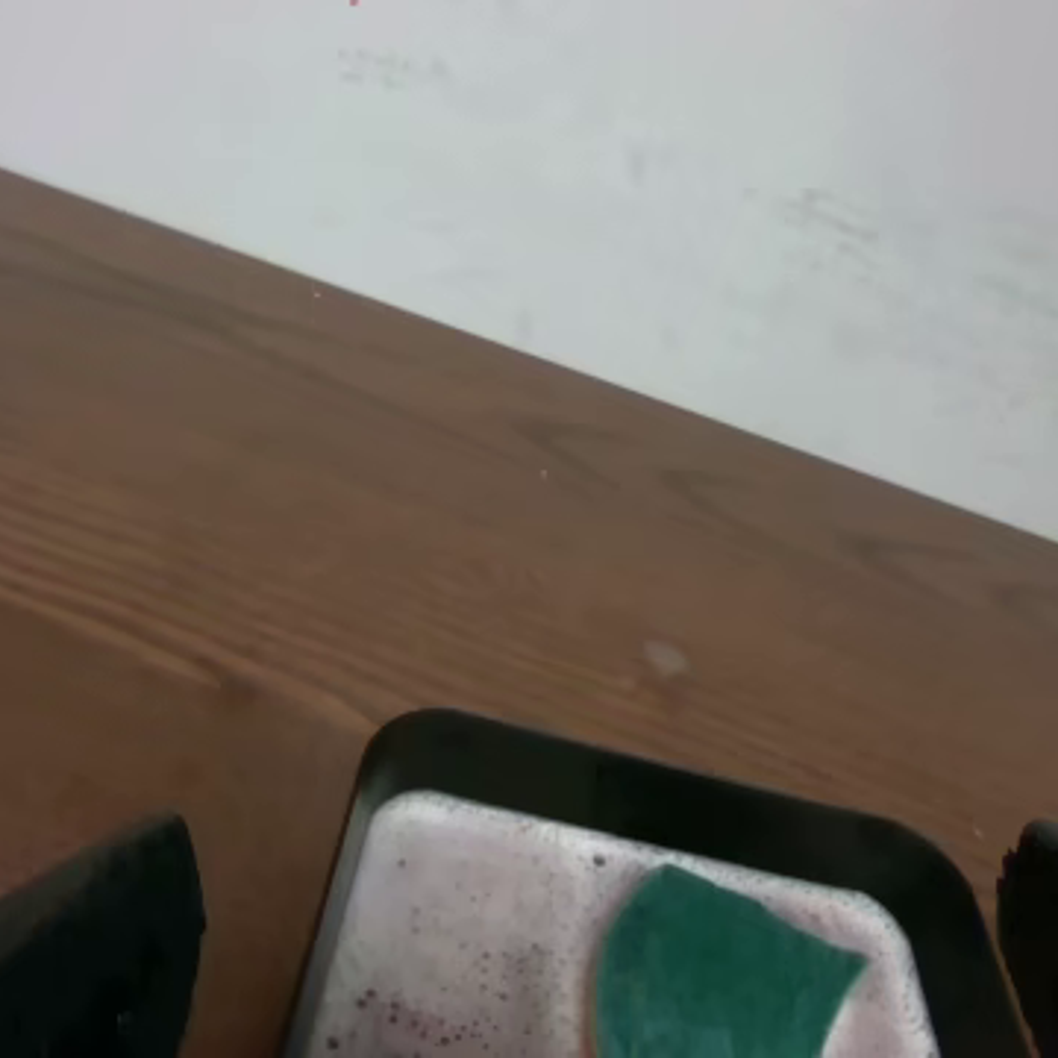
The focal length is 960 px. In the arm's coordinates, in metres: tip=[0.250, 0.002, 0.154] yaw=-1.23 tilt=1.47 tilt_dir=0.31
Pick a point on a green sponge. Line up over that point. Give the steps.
Green sponge: pixel (724, 985)
Spot straight below the gripper: below the picture
Gap right in the picture ≈ 0.080 m
Gap up in the picture ≈ 0.084 m
Picture right, in the arm's axes = (cos(yaw), sin(yaw)) = (cos(-1.23), sin(-1.23)) = (0.334, -0.942)
Picture up, in the arm's axes = (-sin(yaw), cos(yaw)) = (0.942, 0.334)
Move = gap right × picture right + gap up × picture up = 0.080 × (0.334, -0.942) + 0.084 × (0.942, 0.334) = (0.106, -0.047) m
Goal = tip + move = (0.250, 0.002) + (0.106, -0.047) = (0.356, -0.045) m
Length of the move = √(0.106² + (-0.047)²) = 0.116 m
Lined up already (within 0.02 m)? 0.116 ≥ 0.02, so no
